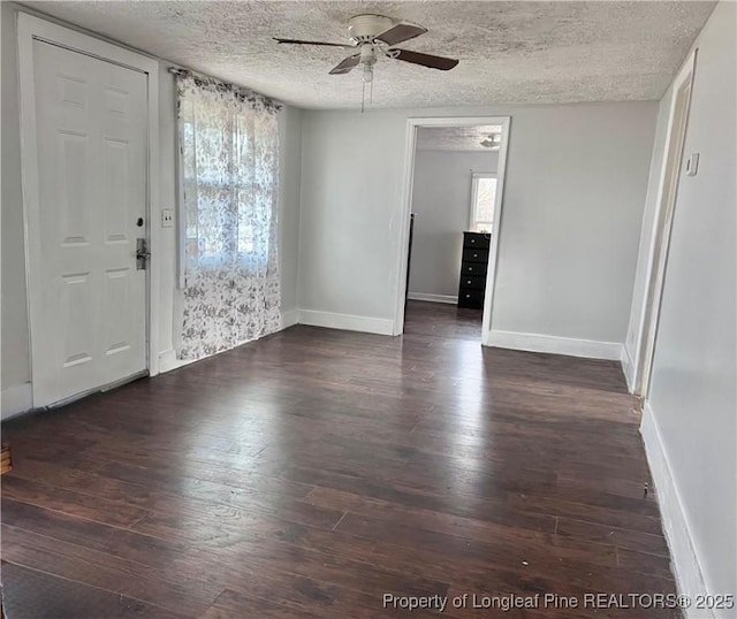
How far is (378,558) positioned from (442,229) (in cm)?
658

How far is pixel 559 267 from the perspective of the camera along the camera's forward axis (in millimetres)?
5125

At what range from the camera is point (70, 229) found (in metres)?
3.28

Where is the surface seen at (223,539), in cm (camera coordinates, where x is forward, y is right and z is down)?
(211, -55, 87)

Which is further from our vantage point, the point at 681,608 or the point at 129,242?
the point at 129,242

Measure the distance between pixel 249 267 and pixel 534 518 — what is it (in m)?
3.42

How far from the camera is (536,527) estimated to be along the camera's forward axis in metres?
2.28

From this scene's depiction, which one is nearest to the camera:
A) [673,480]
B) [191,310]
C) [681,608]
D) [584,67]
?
[681,608]

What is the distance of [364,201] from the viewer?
5.72m

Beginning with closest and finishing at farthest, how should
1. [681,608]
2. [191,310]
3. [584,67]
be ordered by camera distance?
[681,608]
[584,67]
[191,310]

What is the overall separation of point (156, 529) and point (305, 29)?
8.50 feet

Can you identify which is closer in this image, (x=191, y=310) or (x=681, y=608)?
(x=681, y=608)

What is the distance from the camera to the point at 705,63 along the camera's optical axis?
269 cm

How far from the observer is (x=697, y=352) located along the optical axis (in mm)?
2148

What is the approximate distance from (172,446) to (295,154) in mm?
3703

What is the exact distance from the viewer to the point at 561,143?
4.95 m

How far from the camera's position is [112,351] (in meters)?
3.72

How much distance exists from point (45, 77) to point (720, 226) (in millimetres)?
3348

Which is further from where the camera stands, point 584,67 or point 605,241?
point 605,241

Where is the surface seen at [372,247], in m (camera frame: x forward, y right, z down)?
(5.77, 0.04, -0.64)

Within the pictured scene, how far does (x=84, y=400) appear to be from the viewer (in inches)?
137

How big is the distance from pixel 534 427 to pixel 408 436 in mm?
808

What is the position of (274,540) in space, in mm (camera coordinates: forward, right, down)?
(2117, -358, 880)
